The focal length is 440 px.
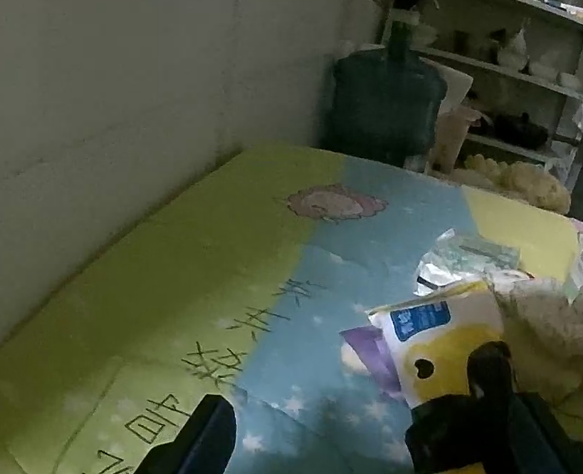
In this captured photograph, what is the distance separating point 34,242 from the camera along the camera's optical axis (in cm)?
20.8

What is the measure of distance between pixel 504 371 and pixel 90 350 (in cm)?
17.9

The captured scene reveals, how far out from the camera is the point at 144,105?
0.944ft

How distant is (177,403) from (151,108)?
213 millimetres

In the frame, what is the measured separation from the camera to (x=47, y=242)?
0.22 m

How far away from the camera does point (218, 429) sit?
0.331ft

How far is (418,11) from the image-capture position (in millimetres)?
872

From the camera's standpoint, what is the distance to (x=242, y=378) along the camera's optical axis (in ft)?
0.61

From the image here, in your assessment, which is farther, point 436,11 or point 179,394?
point 436,11

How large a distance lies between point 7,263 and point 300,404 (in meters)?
0.16

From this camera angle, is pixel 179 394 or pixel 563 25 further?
pixel 563 25

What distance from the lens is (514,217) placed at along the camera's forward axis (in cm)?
39.3

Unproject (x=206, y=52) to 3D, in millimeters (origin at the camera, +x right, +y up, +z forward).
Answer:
(-79, 161, 355)

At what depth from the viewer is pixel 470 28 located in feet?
6.10

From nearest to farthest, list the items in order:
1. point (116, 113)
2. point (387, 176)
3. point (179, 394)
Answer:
1. point (179, 394)
2. point (116, 113)
3. point (387, 176)

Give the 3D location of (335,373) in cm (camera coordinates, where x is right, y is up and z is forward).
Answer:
(1.9, -6.2, 19.2)

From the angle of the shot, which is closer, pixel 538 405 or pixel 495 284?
pixel 538 405

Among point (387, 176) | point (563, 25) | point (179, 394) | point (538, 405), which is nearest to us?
point (538, 405)

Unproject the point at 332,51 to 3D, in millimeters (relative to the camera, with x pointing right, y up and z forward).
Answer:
(74, 407, 896)

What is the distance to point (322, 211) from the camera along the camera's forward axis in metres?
0.35

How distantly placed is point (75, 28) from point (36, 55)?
1.24 inches

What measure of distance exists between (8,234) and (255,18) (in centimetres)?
35.4

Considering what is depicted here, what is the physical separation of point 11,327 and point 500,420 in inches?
8.96
